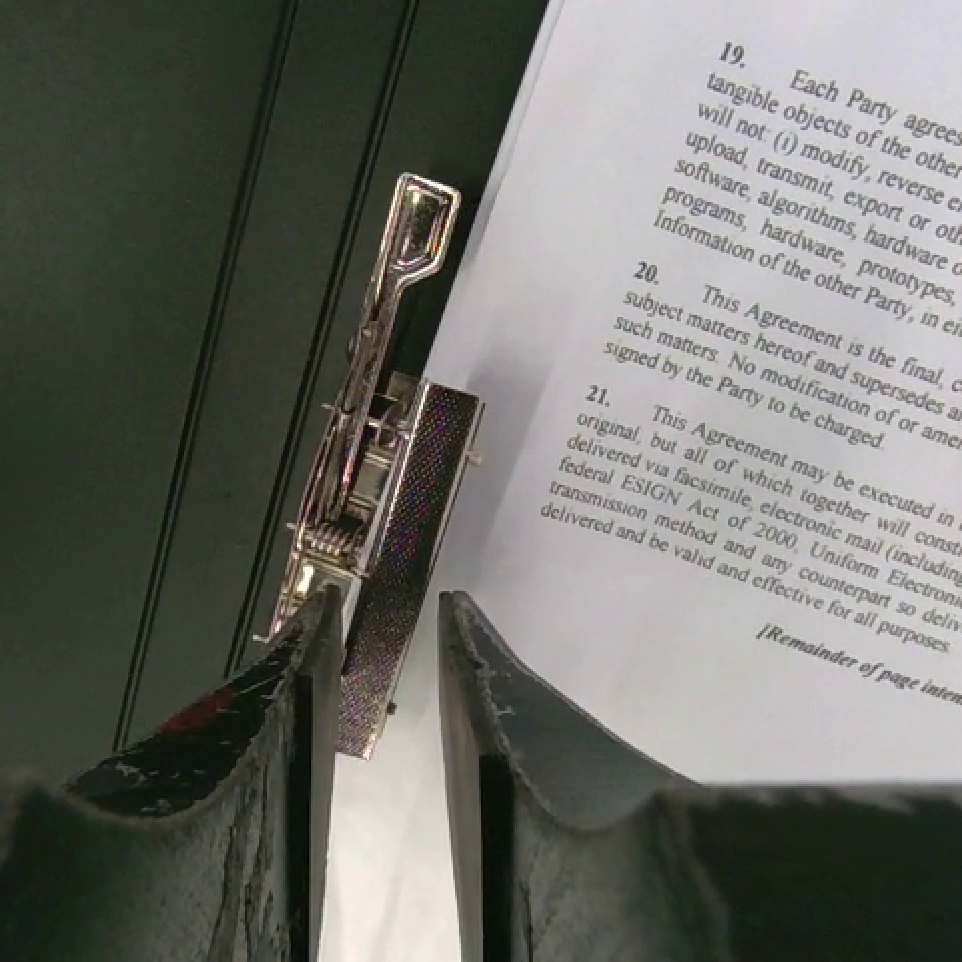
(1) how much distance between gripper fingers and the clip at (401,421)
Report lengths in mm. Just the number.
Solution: 32
